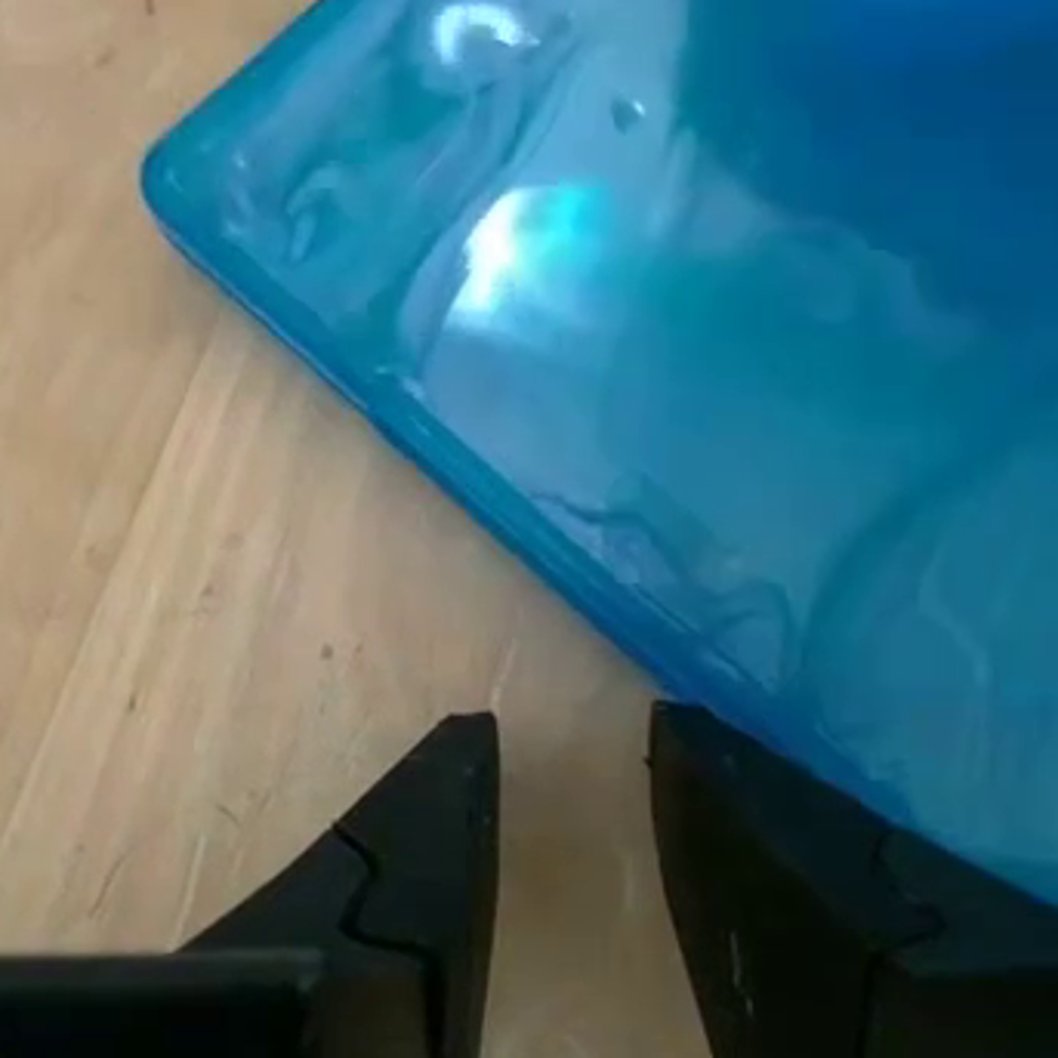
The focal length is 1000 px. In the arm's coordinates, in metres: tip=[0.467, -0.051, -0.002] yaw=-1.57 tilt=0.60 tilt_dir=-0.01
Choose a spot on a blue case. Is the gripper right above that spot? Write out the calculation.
Blue case: pixel (886, 309)
Where the gripper would land: (566, 730)
Error right in the image ≈ 0.036 m
Error up in the image ≈ 0.045 m
Image right, in the arm's axes = (cos(yaw), sin(yaw)) = (cos(-1.57), sin(-1.57)) = (0.001, -1.000)
Image up, in the arm's axes = (-sin(yaw), cos(yaw)) = (1.000, 0.001)
Move = error right × image right + error up × image up = 0.036 × (0.001, -1.000) + 0.045 × (1.000, 0.001) = (0.045, -0.036) m
Target = tip + move = (0.467, -0.051) + (0.045, -0.036) = (0.512, -0.087) m
Length of the move = √(0.045² + (-0.036)²) = 0.058 m
Lined up (within 0.02 m)? 0.058 ≥ 0.02, so no
